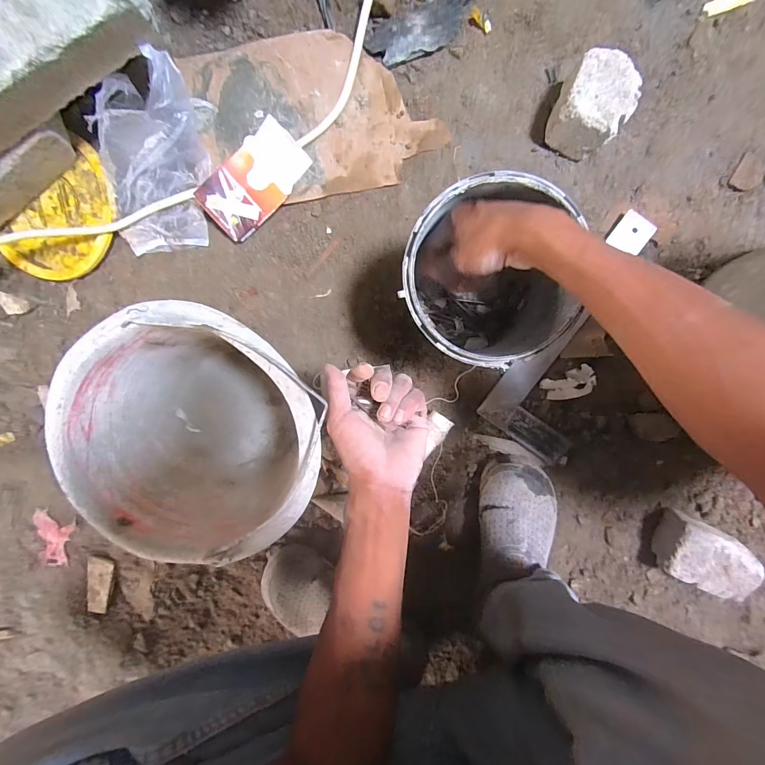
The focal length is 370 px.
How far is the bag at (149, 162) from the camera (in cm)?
42.6
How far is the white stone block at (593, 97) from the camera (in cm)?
42.0
